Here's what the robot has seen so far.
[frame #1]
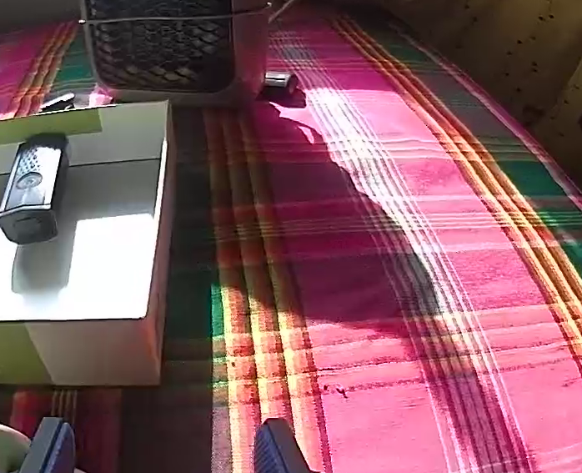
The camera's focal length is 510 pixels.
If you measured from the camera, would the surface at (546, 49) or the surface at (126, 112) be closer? the surface at (126, 112)
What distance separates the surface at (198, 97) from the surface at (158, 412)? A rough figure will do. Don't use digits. twenty centimetres
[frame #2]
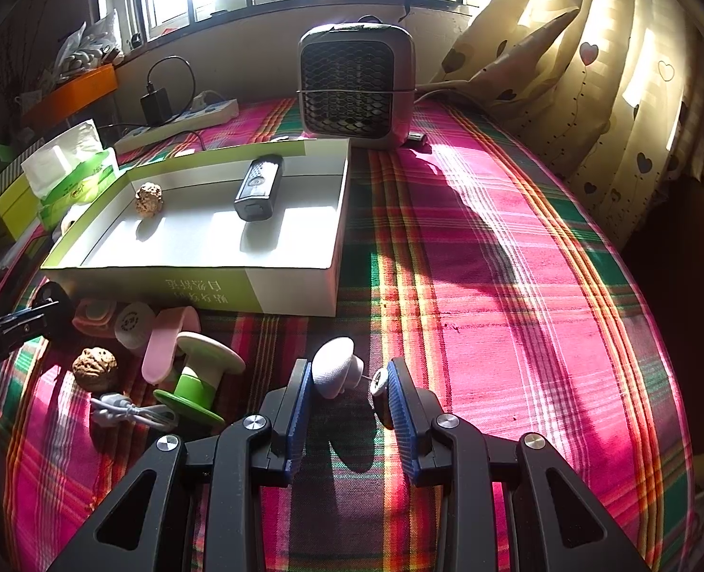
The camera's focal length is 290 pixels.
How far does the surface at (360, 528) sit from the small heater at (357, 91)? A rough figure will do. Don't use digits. thirty centimetres
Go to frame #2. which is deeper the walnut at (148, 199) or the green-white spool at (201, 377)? the walnut
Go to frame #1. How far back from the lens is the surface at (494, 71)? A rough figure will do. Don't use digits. sixty-five centimetres
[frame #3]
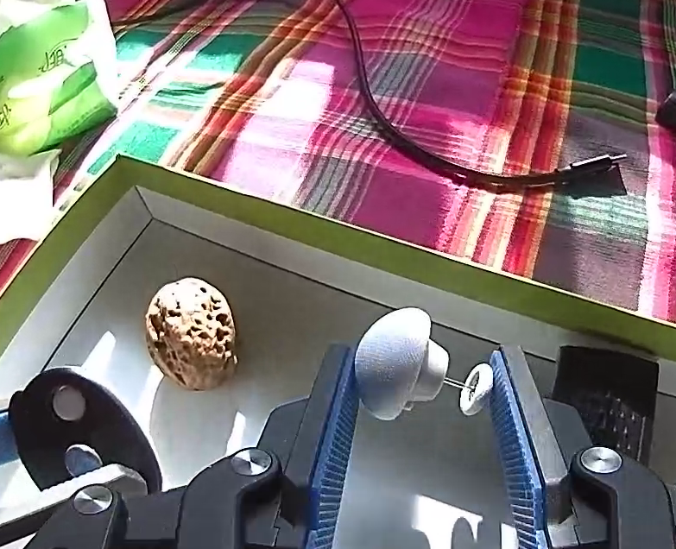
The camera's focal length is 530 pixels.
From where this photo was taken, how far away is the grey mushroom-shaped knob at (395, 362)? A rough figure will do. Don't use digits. eleven centimetres
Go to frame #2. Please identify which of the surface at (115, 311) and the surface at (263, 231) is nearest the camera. the surface at (115, 311)
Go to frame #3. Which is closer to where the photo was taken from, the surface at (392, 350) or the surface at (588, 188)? the surface at (392, 350)
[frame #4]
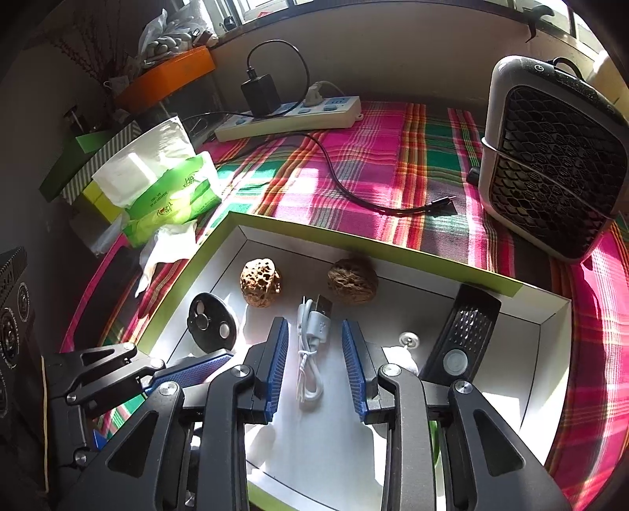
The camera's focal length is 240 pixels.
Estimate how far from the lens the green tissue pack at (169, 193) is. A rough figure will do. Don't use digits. twenty-three centimetres
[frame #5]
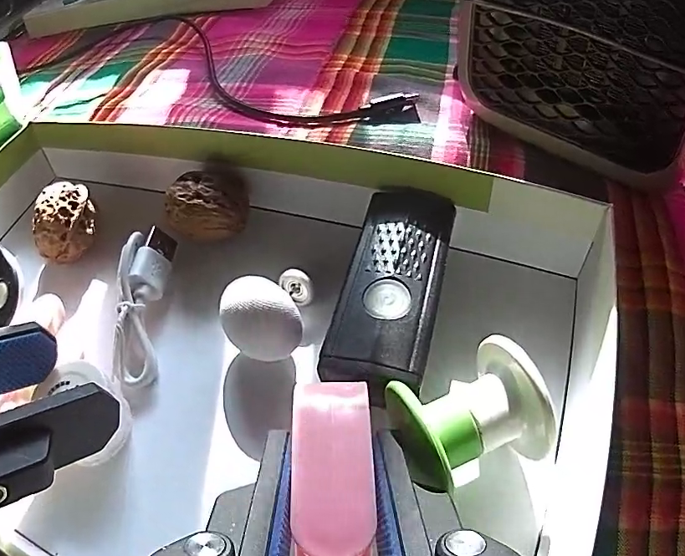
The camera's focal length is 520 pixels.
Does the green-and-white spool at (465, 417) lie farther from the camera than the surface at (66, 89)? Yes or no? no
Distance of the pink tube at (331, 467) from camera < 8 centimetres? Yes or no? no
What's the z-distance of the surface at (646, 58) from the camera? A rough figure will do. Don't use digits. fourteen centimetres
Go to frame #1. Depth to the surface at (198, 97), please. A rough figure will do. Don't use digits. thirty centimetres
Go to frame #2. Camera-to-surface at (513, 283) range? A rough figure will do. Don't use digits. sixteen centimetres
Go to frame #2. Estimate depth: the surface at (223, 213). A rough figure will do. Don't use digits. twenty-one centimetres
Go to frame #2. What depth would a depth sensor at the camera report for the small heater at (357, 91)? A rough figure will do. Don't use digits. twenty-two centimetres
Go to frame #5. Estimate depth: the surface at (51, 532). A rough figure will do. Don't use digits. twelve centimetres
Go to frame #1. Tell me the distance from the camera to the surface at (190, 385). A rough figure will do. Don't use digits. sixteen centimetres
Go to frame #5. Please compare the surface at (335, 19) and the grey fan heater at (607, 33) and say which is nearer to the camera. the grey fan heater at (607, 33)
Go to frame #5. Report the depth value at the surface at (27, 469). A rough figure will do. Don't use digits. nine centimetres
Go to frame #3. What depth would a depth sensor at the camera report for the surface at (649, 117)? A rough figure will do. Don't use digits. twenty centimetres
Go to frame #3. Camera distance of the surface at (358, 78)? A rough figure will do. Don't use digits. twenty-three centimetres
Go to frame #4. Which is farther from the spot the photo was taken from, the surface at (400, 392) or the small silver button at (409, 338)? the small silver button at (409, 338)
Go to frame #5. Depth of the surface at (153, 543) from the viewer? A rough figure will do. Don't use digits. twelve centimetres
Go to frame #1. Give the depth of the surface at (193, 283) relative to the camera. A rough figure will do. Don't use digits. twenty centimetres
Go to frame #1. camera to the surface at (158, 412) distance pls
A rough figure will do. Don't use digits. sixteen centimetres
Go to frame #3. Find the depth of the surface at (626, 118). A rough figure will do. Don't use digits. twenty centimetres
